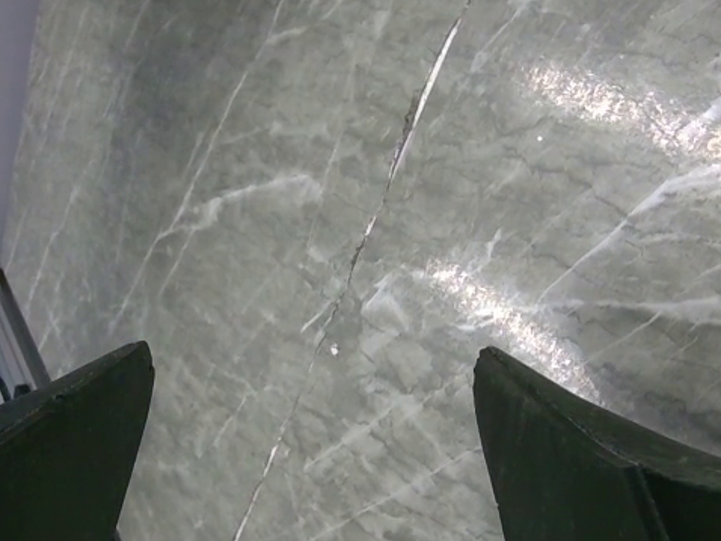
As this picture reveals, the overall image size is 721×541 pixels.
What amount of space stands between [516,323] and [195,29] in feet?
0.86

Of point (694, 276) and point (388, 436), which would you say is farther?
point (388, 436)

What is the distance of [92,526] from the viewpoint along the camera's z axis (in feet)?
0.36

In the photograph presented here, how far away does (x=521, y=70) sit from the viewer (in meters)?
0.20

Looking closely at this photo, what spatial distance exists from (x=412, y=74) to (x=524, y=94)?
0.05 metres

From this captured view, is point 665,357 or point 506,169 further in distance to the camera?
point 506,169

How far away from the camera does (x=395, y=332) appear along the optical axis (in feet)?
0.76

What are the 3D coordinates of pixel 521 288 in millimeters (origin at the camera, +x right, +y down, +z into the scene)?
(52, 6, 194)

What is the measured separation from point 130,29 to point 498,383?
390 mm

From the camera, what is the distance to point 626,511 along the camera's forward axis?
72 mm

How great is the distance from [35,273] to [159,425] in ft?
0.93

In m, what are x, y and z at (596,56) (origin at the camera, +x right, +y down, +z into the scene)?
(0.069, -0.063, 0.178)

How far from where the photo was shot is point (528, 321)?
192mm

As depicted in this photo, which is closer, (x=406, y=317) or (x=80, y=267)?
(x=406, y=317)

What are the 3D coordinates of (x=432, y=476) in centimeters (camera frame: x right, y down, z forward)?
(2.6, 7.6, 21.8)

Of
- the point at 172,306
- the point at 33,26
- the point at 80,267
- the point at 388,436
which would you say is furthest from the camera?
the point at 33,26

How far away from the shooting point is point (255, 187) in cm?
29.9

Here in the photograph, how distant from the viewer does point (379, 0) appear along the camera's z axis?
0.789 ft

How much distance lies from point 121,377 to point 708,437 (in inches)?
5.75

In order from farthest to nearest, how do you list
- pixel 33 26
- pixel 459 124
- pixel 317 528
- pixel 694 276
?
1. pixel 33 26
2. pixel 317 528
3. pixel 459 124
4. pixel 694 276

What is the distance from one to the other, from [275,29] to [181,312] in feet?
0.56

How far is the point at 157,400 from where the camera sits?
37.4 centimetres

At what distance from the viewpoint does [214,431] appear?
325 millimetres
